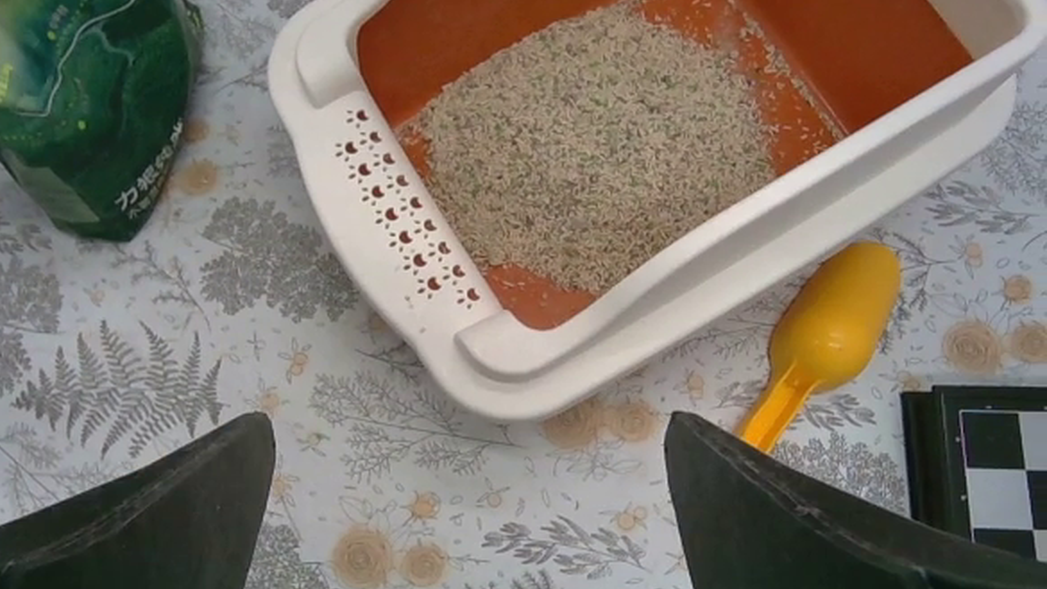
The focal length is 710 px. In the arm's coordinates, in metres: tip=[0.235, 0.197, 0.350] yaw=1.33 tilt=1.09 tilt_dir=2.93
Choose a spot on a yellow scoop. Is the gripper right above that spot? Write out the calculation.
Yellow scoop: at (825, 333)
Where the gripper would land: (508, 474)
Error right in the picture: about 0.206 m
Error up in the picture: about 0.087 m
Picture right, in the arm's axes = (cos(yaw), sin(yaw)) = (cos(1.33), sin(1.33)) = (0.238, 0.971)
Picture up, in the arm's axes = (-sin(yaw), cos(yaw)) = (-0.971, 0.238)
Move = error right * picture right + error up * picture up = 0.206 * (0.238, 0.971) + 0.087 * (-0.971, 0.238) = (-0.035, 0.221) m
Goal = tip + move = (0.235, 0.197) + (-0.035, 0.221) = (0.200, 0.418) m
Distance to move = sqrt((-0.035)^2 + 0.221^2) = 0.224 m
Lined up (within 0.02 m)? 0.224 >= 0.02, so no
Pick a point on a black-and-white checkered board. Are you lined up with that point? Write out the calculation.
Black-and-white checkered board: at (1004, 441)
Where the gripper would land: (508, 474)
Error right in the picture: about 0.309 m
Error up in the picture: about 0.017 m
Picture right, in the arm's axes = (cos(yaw), sin(yaw)) = (cos(1.33), sin(1.33)) = (0.238, 0.971)
Picture up, in the arm's axes = (-sin(yaw), cos(yaw)) = (-0.971, 0.238)
Move = error right * picture right + error up * picture up = 0.309 * (0.238, 0.971) + 0.017 * (-0.971, 0.238) = (0.057, 0.304) m
Goal = tip + move = (0.235, 0.197) + (0.057, 0.304) = (0.292, 0.501) m
Distance to move = sqrt(0.057^2 + 0.304^2) = 0.309 m
Lined up (within 0.02 m)? 0.309 >= 0.02, so no
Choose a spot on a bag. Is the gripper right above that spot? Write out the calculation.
Bag: at (51, 45)
Where the gripper would land: (508, 474)
Error right in the picture: about -0.262 m
Error up in the picture: about 0.244 m
Picture right, in the arm's axes = (cos(yaw), sin(yaw)) = (cos(1.33), sin(1.33)) = (0.238, 0.971)
Picture up, in the arm's axes = (-sin(yaw), cos(yaw)) = (-0.971, 0.238)
Move = error right * picture right + error up * picture up = -0.262 * (0.238, 0.971) + 0.244 * (-0.971, 0.238) = (-0.299, -0.196) m
Goal = tip + move = (0.235, 0.197) + (-0.299, -0.196) = (-0.064, 0.001) m
Distance to move = sqrt((-0.299)^2 + (-0.196)^2) = 0.358 m
Lined up (within 0.02 m)? 0.358 >= 0.02, so no
